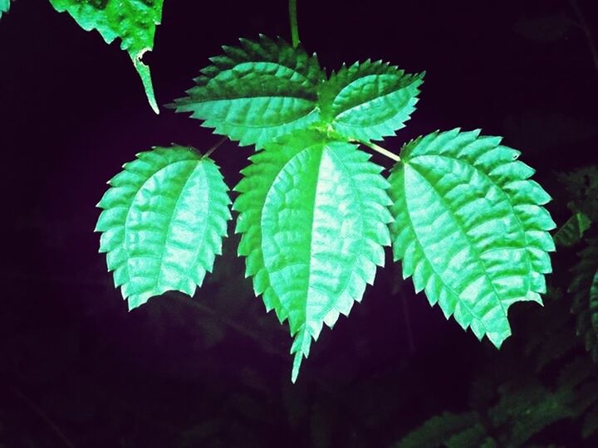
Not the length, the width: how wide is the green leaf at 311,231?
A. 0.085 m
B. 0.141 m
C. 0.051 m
C. 0.051 m
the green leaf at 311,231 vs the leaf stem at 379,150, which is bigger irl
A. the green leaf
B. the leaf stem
A. the green leaf
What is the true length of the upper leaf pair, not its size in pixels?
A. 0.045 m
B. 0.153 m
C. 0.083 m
C. 0.083 m
